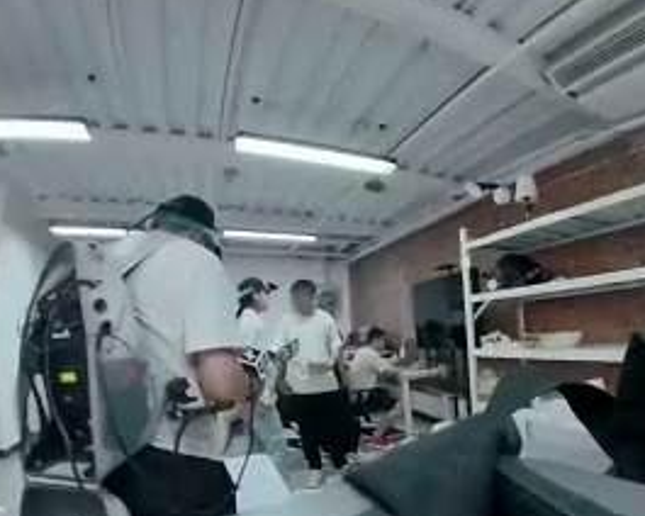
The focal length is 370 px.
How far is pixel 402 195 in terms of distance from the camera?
466.2cm

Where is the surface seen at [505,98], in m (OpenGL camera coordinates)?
(1.289, 1.253, -2.428)

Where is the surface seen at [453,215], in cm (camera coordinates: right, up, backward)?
(148.1, 51.4, -406.7)

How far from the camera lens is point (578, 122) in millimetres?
2306

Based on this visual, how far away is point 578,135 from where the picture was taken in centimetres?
230.4

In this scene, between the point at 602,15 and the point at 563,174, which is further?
the point at 563,174

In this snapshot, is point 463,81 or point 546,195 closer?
point 463,81

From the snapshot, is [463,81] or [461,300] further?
[461,300]

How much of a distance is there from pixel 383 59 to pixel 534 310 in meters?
2.321

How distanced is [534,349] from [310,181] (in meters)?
3.099

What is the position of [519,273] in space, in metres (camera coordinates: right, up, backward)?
(1.361, -0.105, -2.321)

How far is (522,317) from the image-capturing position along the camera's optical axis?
111.73 inches

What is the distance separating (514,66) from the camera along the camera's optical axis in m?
1.836

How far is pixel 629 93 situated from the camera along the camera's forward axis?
1.587 m

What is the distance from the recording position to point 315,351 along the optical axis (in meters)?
2.973

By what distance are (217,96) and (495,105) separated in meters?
2.114

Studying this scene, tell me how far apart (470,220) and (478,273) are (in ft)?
3.772

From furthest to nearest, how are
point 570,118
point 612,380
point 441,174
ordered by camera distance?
point 441,174, point 570,118, point 612,380

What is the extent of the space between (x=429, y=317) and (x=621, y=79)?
9.299 feet

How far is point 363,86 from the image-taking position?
8.437ft

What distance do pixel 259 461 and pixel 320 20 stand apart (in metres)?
2.318

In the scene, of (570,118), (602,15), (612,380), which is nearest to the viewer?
(602,15)

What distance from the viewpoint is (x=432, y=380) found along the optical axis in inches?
150.12
